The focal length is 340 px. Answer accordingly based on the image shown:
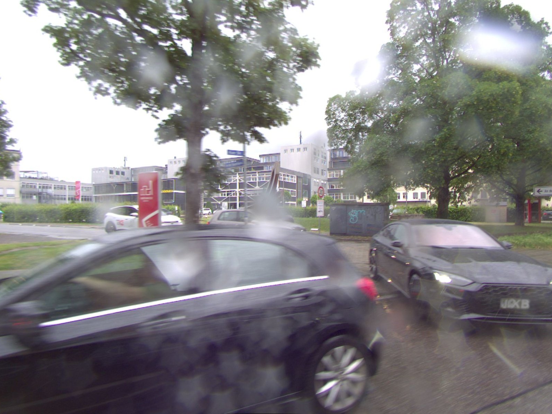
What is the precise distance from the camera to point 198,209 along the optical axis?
22.2 feet

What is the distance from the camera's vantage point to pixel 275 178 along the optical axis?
95.2ft

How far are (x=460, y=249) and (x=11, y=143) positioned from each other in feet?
73.6

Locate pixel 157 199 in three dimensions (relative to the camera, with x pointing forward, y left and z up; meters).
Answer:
(11.54, 4.08, 0.26)

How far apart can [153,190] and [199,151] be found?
211 inches

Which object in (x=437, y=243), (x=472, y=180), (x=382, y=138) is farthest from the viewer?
(x=472, y=180)

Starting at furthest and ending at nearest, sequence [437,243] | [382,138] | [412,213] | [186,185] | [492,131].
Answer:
[412,213] > [382,138] > [492,131] > [186,185] > [437,243]

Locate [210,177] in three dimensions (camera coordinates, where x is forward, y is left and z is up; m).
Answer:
(6.97, 1.35, 0.59)

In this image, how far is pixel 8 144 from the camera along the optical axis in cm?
1825

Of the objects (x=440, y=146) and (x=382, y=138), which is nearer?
(x=440, y=146)

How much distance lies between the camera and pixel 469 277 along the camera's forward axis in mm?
4478

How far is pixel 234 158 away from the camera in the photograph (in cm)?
1106

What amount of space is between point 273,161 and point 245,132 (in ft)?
70.4

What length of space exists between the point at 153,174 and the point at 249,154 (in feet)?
11.5

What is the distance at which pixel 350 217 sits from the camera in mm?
18455

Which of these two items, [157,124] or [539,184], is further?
[539,184]

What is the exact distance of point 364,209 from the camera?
18.1 m

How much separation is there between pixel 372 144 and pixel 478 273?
13893mm

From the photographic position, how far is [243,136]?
27.1 feet

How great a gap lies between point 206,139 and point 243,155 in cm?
414

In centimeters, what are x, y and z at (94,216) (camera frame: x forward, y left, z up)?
(3483, 1904, -91)

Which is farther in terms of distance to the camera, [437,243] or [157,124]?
[157,124]

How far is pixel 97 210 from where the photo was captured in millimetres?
34547
